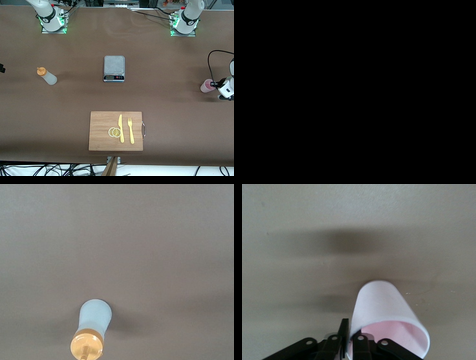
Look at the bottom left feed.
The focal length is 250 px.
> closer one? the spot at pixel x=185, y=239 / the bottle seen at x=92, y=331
bottle seen at x=92, y=331
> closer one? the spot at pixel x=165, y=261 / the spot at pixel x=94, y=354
spot at pixel x=94, y=354
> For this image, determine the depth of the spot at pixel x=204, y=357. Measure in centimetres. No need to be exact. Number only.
57
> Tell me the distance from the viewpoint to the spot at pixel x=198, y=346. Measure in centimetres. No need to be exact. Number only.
57
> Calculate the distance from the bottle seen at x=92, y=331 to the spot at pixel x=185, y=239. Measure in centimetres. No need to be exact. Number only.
27
